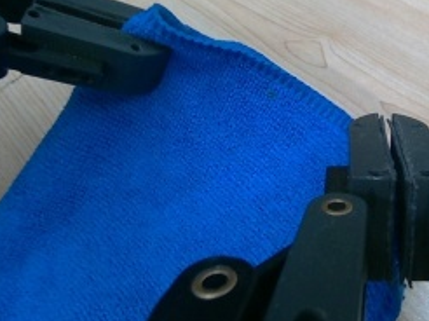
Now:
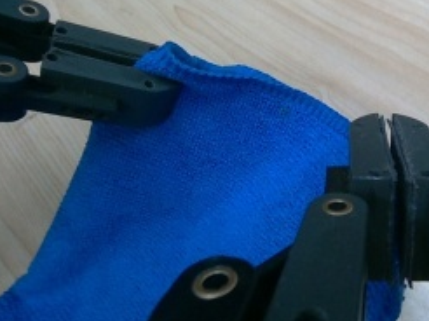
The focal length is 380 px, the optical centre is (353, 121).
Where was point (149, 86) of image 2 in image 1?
moved
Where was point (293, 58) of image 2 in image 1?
[291, 10]
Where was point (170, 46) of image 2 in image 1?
moved
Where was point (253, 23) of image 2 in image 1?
out of view
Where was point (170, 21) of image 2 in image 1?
out of view
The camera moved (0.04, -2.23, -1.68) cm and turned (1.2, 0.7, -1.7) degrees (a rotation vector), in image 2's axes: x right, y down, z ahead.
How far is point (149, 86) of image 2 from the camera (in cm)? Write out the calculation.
Match in image 1: it moved, so can't triangulate
Depth by eye ≈ 13.1 cm
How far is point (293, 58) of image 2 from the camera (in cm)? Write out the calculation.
Match in image 1: (291, 10)
Lens distortion: small
With the camera's turn undone = (291, 10) rotated by (-1.2, -0.7, 1.7) degrees = (290, 17)
Parallax in y = 17 - 58 = -41 px
Pixels from centre = 17 - 121 = -104 px
Depth = (focal length · move down - pixels from centre · move ahead) / parallax = (380 · (-2.23) - (-104) · (-1.68)) / (-41) = (-847.4 - 174.72) / (-41) = -1022.12 / (-41) = 24.9 cm
